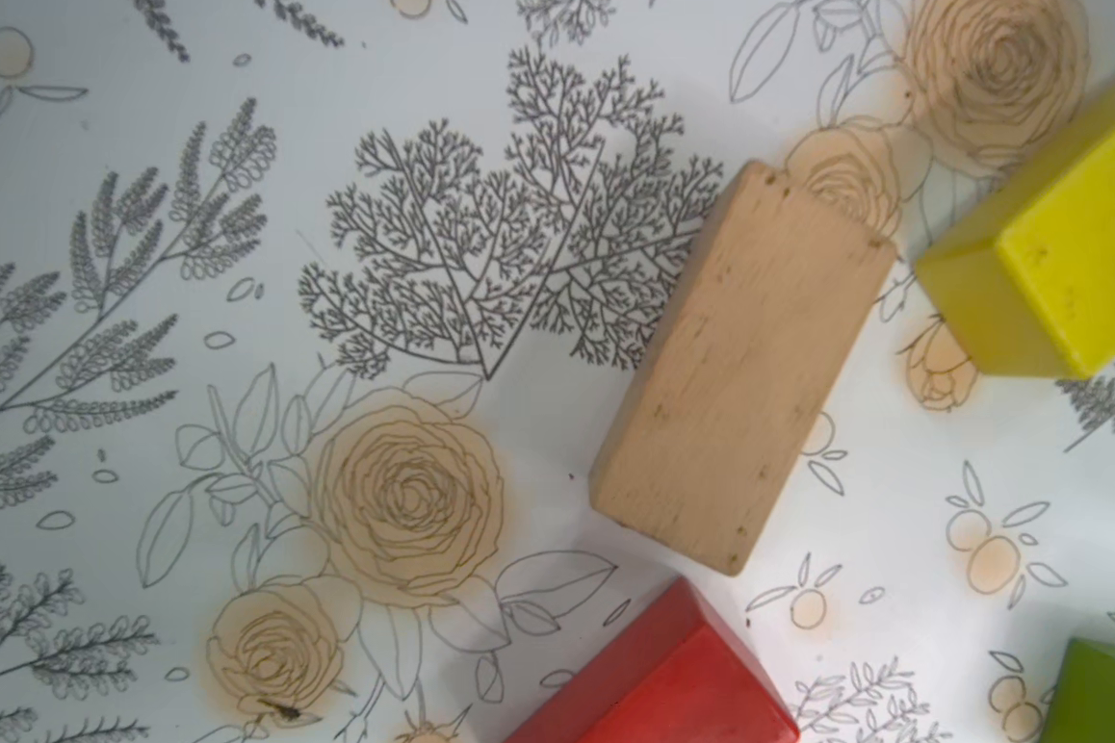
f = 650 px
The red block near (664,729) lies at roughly 4.7 in from the camera.
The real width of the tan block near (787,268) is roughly 1.2 in.
